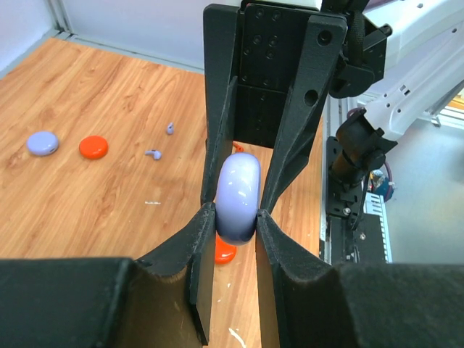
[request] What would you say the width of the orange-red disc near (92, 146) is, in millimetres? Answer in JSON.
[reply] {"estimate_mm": 50}
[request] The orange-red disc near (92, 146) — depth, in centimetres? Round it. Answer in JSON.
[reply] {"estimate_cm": 51}
